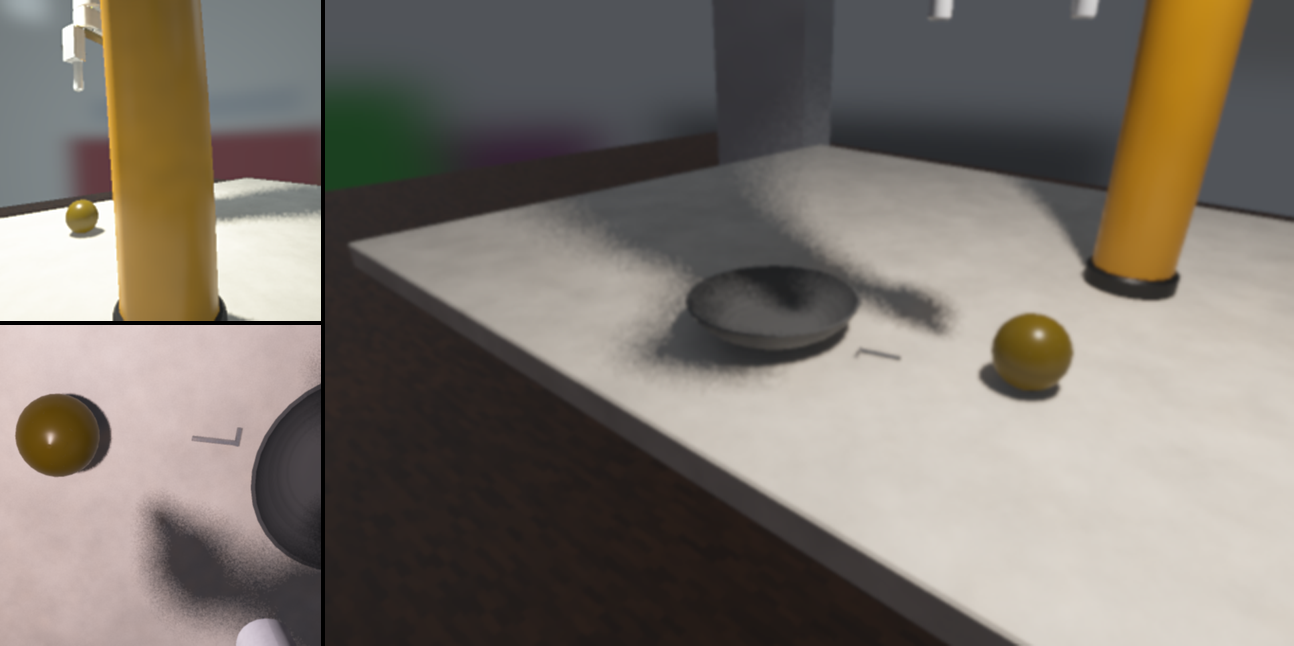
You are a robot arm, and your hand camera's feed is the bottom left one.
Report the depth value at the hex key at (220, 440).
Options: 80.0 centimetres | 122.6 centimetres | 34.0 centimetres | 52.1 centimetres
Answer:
34.0 centimetres
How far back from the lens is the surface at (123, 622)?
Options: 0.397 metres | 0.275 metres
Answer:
0.397 metres
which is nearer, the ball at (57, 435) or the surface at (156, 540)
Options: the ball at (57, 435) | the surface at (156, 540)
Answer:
the ball at (57, 435)
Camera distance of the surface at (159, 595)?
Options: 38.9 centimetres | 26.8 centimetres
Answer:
38.9 centimetres
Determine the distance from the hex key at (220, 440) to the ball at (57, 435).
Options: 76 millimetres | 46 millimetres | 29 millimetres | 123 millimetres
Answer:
123 millimetres
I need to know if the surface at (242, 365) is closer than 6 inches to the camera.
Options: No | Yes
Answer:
No
